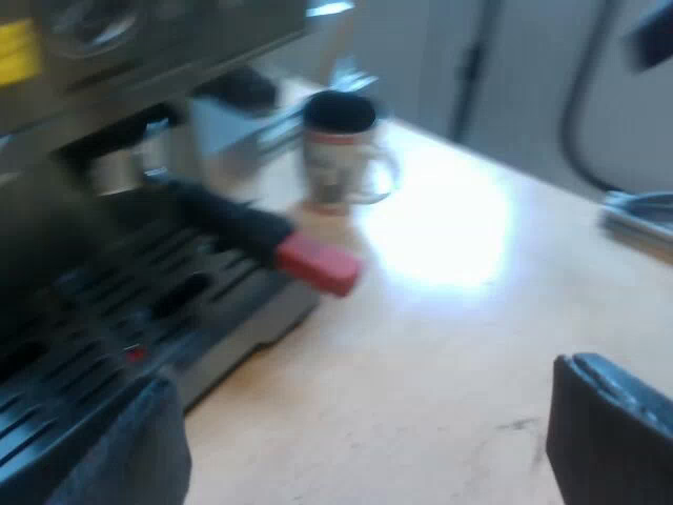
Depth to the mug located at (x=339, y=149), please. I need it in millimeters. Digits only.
549
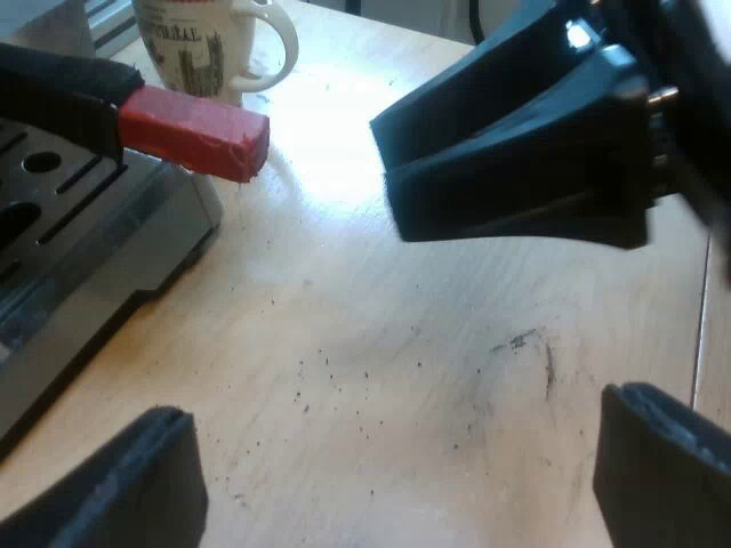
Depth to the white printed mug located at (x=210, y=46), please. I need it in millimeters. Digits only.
435
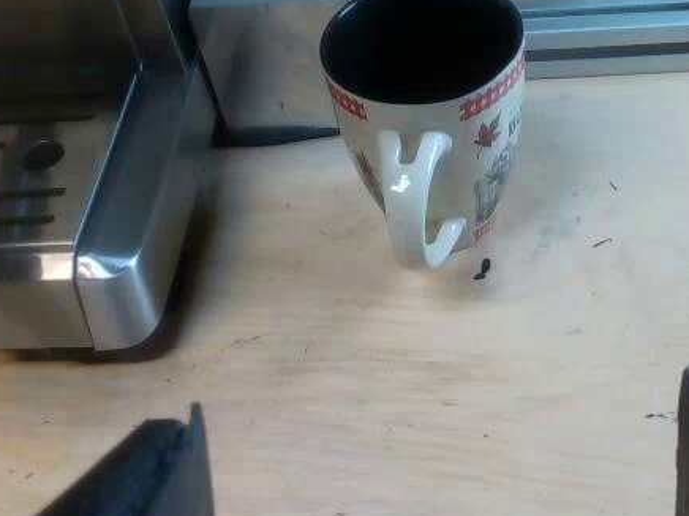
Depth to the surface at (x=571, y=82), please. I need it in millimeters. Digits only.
519
